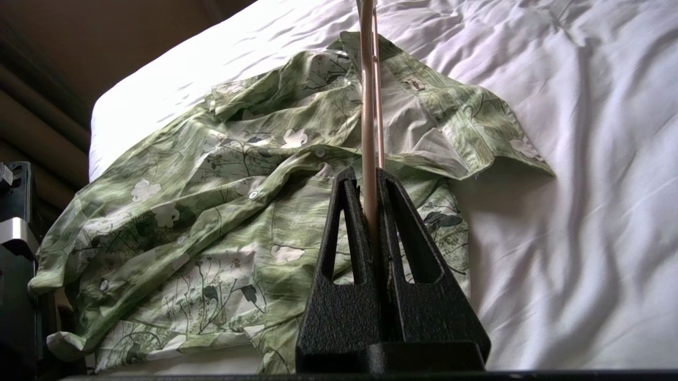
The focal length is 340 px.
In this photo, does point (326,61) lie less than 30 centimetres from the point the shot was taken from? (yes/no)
no
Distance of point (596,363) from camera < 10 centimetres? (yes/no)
no
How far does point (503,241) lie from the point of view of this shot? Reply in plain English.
Approximately 29.5 centimetres.
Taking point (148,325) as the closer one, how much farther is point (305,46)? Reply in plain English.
My estimate is 27.6 centimetres.
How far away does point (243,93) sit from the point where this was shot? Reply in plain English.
Somewhere near 52.8 centimetres.
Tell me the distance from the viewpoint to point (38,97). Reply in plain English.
Its depth is about 125.2 centimetres.
